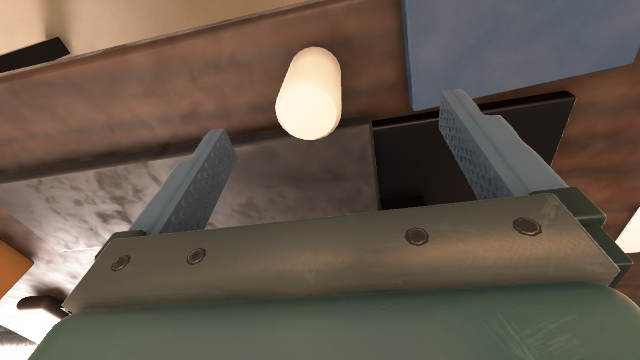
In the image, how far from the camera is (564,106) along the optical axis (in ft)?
0.978

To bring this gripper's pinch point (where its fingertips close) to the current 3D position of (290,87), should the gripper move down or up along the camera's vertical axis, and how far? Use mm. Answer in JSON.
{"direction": "up", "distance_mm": 46}

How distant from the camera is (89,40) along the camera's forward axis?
1.010 m

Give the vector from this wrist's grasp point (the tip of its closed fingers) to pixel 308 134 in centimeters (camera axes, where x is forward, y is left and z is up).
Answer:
(9.9, 1.5, 1.2)

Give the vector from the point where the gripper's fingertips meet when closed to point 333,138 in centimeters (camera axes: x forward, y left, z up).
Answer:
(17.8, -1.1, 2.0)

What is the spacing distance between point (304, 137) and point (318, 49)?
100mm

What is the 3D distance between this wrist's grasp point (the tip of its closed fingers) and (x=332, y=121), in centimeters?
9.2

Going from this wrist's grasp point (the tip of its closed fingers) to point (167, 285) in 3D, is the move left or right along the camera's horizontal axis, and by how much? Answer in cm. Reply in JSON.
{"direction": "left", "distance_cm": 3.8}

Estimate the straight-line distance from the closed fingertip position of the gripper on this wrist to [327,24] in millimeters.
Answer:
179

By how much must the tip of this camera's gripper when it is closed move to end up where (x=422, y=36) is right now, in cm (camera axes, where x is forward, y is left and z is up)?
(10.9, -8.9, 10.3)

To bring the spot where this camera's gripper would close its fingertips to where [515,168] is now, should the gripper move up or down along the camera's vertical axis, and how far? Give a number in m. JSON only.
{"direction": "down", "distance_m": 0.024}

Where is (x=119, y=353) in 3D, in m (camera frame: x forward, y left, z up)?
(0.052, 0.036, -0.032)

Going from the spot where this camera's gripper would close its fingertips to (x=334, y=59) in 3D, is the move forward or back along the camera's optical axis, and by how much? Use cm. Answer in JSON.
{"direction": "forward", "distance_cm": 13.9}

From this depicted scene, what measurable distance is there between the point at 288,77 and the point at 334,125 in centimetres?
5.7

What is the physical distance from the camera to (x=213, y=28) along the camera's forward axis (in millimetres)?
289

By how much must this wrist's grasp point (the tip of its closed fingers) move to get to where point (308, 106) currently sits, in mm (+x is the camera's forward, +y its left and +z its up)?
(82, 14, 32)

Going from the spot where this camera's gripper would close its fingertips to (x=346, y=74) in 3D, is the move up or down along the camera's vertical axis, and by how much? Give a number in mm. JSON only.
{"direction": "up", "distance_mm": 87}

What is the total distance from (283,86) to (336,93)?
0.145 ft

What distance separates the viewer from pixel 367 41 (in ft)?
0.939

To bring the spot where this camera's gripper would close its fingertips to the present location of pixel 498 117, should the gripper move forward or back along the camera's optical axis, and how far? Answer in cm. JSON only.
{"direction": "back", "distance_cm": 4.3}
